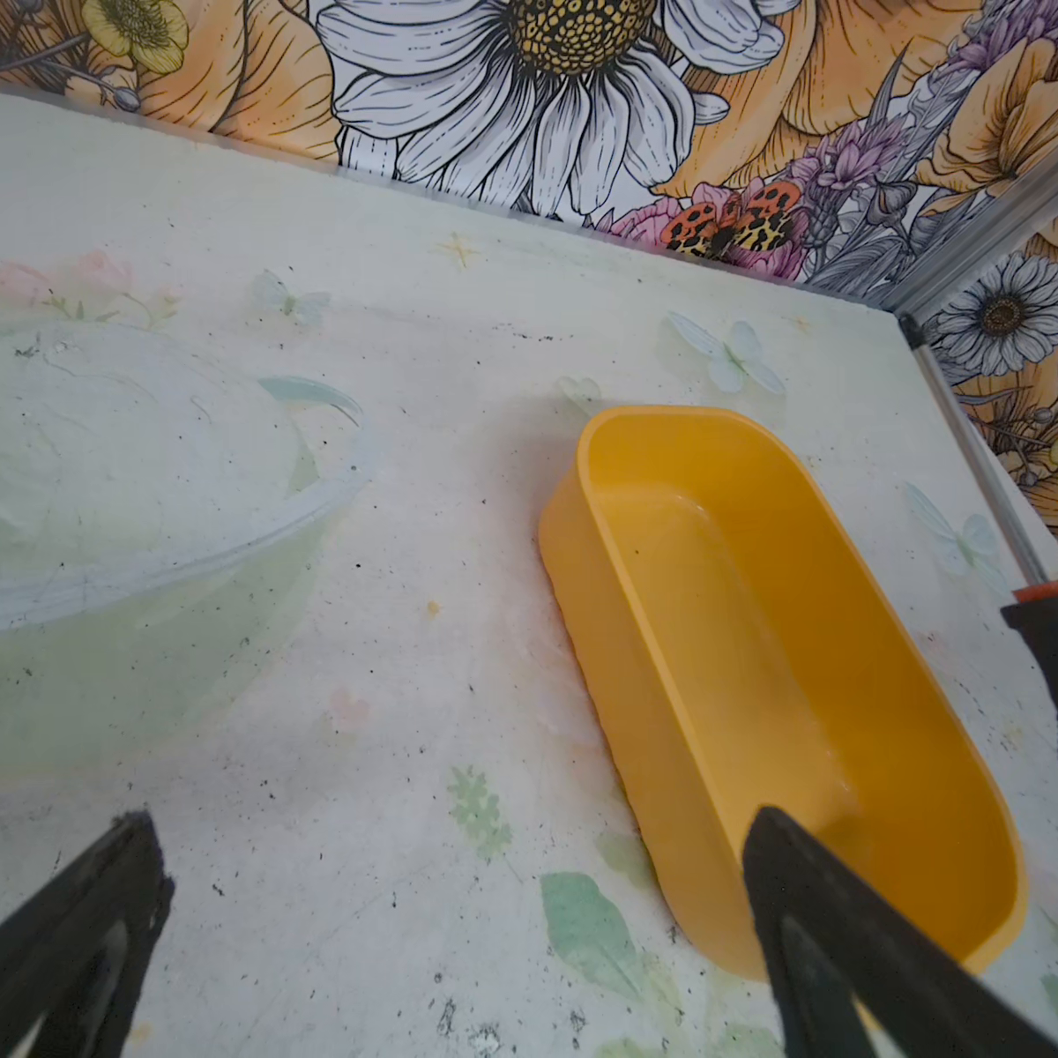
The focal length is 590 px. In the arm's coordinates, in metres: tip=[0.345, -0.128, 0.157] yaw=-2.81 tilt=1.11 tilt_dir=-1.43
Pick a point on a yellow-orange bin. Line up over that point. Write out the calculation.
Yellow-orange bin: pixel (763, 689)
Where the gripper would land: (304, 913)
Offset right in the picture ≈ 0.238 m
Offset up in the picture ≈ 0.100 m
Picture right, in the arm's axes = (cos(yaw), sin(yaw)) = (cos(-2.81), sin(-2.81)) = (-0.946, -0.326)
Picture up, in the arm's axes = (-sin(yaw), cos(yaw)) = (0.326, -0.946)
Move = offset right * picture right + offset up * picture up = 0.238 * (-0.946, -0.326) + 0.100 * (0.326, -0.946) = (-0.193, -0.172) m
Target = tip + move = (0.345, -0.128) + (-0.193, -0.172) = (0.152, -0.300) m
Length of the move = sqrt((-0.193)^2 + (-0.172)^2) = 0.259 m
Lined up to begin with (within 0.02 m)? 0.259 >= 0.02, so no
